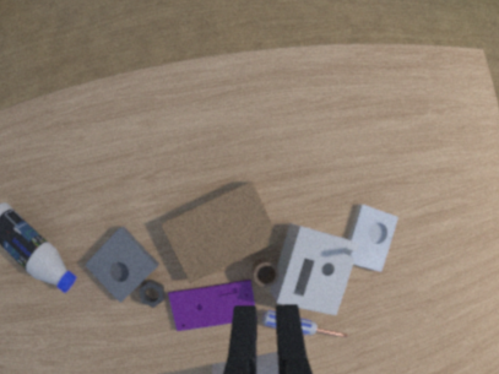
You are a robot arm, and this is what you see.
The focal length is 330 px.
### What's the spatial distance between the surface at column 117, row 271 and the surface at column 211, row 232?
147 mm

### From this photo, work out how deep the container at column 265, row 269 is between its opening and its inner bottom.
31 mm

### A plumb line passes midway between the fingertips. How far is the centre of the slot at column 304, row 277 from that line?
113 mm

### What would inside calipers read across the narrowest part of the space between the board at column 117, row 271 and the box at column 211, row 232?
31 mm

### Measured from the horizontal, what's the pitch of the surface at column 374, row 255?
0 degrees

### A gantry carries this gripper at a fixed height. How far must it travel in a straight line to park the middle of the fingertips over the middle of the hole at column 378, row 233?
217 mm

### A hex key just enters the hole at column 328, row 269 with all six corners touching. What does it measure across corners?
18 mm

